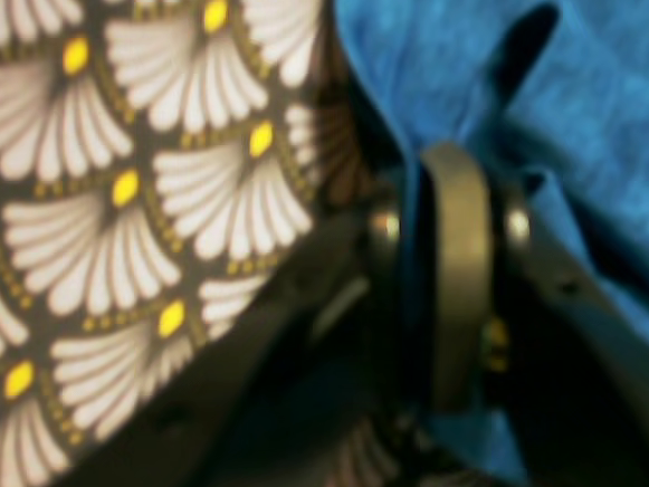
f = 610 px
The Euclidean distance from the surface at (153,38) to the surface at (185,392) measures 8.6cm.
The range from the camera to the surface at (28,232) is 12.6cm.
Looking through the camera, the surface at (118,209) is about 12.8cm away.
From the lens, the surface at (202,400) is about 6.9cm away.
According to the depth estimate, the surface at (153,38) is 13.0cm from the camera.
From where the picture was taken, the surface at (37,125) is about 12.8cm away.
